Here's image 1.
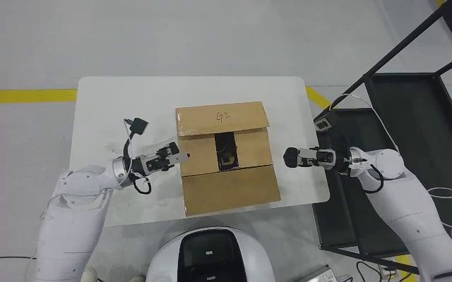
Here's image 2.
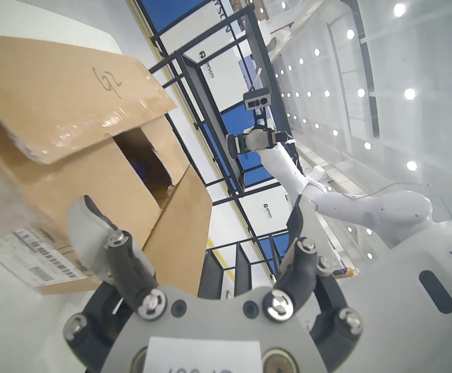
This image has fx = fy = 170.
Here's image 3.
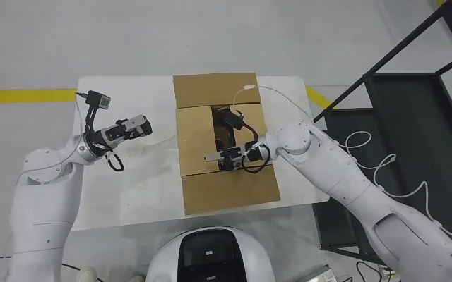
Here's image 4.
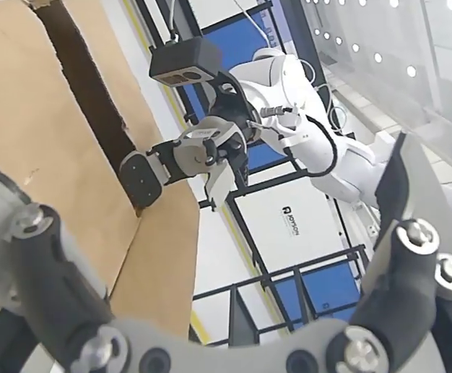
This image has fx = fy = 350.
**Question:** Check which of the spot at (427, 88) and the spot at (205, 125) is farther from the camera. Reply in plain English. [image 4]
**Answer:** Of the spot at (427, 88) and the spot at (205, 125), the more remote from the camera is the spot at (427, 88).

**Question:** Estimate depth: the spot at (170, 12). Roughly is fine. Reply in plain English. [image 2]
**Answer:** The picture puts the spot at (170, 12) at a depth of 7 ft.

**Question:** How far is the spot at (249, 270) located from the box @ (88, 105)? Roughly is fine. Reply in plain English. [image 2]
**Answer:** Taking depth into account, the spot at (249, 270) and the box @ (88, 105) are 6 ft apart.

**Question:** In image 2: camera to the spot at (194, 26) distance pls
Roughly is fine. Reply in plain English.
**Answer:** The spot at (194, 26) sits 8 ft from the camera.

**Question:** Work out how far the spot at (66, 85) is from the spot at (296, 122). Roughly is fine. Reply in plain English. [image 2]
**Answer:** The straight-line distance between the spot at (66, 85) and the spot at (296, 122) is 22 ft.

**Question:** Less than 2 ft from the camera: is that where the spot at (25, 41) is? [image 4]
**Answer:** Yes.

